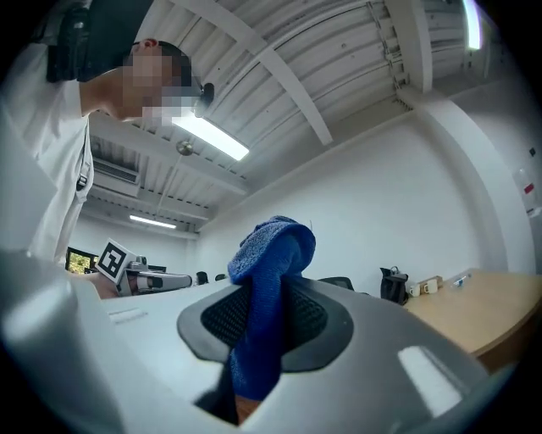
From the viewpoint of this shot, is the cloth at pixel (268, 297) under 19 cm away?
yes
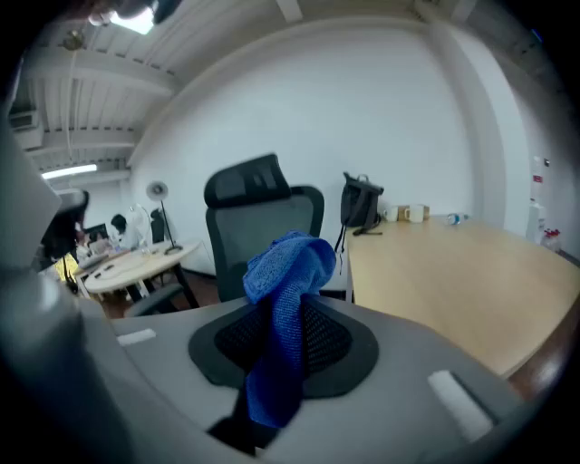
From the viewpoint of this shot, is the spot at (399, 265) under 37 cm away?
yes
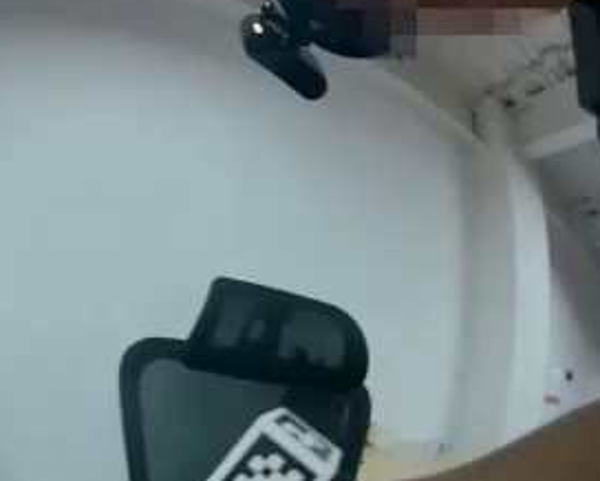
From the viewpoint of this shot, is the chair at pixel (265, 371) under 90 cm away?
yes
